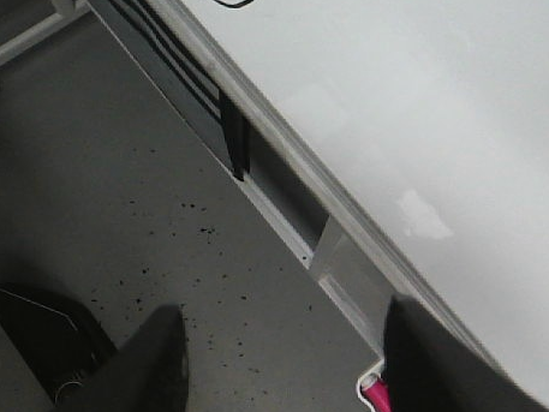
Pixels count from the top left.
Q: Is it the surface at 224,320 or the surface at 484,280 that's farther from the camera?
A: The surface at 224,320
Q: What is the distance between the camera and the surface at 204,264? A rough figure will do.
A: 115 centimeters
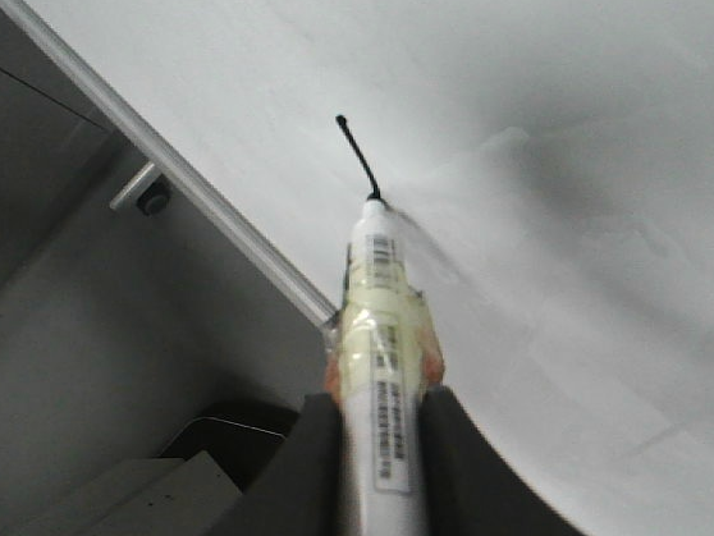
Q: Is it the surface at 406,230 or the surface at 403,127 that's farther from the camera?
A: The surface at 406,230
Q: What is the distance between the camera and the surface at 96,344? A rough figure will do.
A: 125 centimeters
